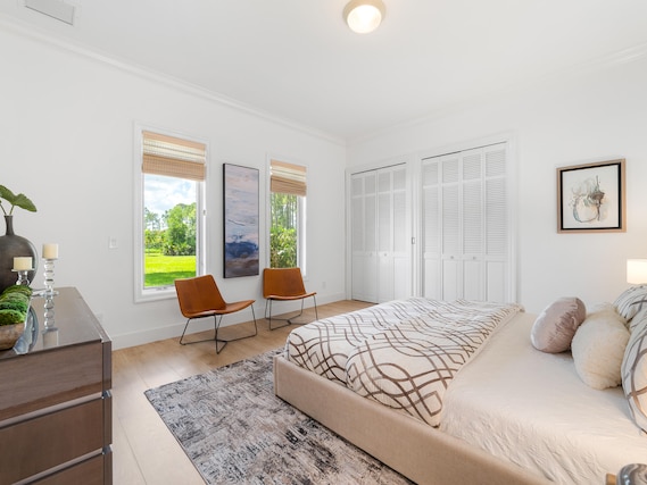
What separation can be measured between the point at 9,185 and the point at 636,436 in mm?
4362

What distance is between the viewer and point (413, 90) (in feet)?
12.3

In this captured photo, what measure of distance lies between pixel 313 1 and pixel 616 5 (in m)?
2.47

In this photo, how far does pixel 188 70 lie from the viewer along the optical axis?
3.41 m

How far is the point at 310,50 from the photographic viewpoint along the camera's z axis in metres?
3.00

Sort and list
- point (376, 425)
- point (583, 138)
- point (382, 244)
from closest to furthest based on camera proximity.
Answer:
1. point (376, 425)
2. point (583, 138)
3. point (382, 244)

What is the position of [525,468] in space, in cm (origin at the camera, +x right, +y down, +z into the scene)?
(77, 86, 109)

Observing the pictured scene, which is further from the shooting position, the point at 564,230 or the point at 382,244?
the point at 382,244

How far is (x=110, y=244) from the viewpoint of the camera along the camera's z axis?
3245 mm

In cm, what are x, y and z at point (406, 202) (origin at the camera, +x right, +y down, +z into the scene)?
(137, -65, 479)

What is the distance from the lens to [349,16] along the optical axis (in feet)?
7.78

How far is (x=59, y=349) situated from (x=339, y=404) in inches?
53.2

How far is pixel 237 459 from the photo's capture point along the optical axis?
5.40ft

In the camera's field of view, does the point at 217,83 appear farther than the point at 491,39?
Yes

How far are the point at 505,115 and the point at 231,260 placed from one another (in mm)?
4083

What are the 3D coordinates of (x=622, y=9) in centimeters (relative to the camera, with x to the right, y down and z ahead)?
(249, -194, 236)

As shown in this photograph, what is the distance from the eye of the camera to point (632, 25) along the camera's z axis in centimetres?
254

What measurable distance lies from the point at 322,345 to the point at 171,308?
2509 millimetres

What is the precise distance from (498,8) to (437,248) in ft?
9.52

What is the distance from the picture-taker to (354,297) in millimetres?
5641

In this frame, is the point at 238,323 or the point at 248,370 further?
the point at 238,323

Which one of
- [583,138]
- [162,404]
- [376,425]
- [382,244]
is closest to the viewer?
[376,425]

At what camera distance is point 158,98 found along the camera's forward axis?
3.53 m
